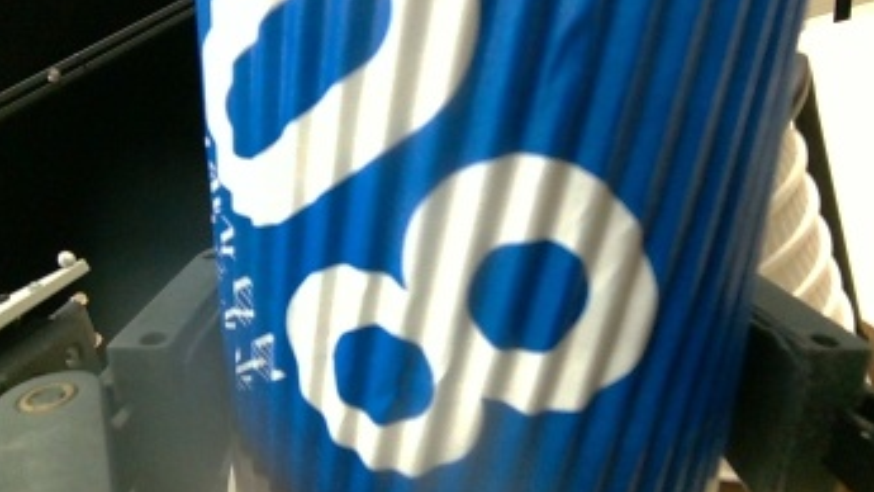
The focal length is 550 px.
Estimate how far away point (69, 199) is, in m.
1.094
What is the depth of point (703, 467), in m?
0.064
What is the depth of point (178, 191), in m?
1.212
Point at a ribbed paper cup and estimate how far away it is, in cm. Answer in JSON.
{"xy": [480, 249], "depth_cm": 4.7}
